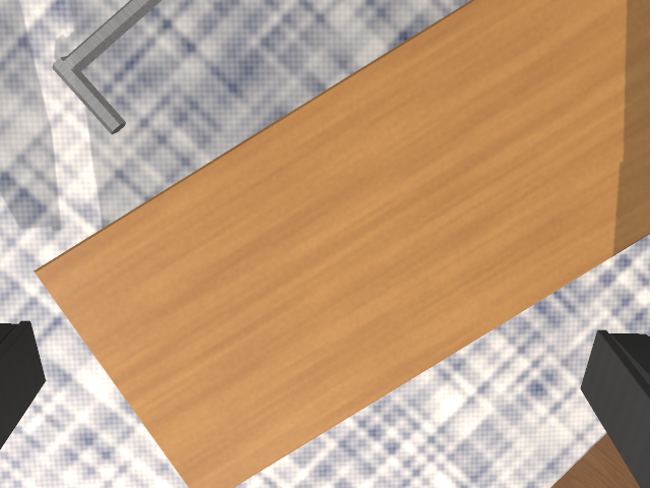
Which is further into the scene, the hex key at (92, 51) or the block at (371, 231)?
hex key
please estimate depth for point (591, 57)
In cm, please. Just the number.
8.3
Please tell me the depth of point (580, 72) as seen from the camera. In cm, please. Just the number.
8.3
